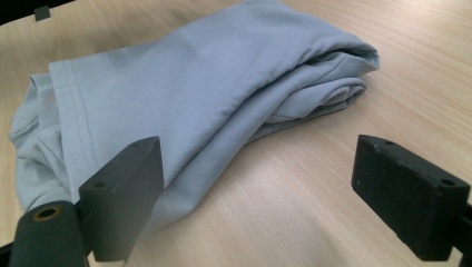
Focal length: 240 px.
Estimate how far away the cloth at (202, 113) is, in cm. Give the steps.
Real span ≈ 27.1 cm
Endpoints: (15, 173), (377, 59)
Span in pixels = sqrt((377 - 15)^2 + (173 - 59)^2) = 380 px
Distance = focal length * real span / span in pixels = 240 * 27.1 / 380 = 17.1 cm
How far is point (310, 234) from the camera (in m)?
0.13
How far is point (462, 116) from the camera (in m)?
0.16
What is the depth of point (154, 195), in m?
0.09
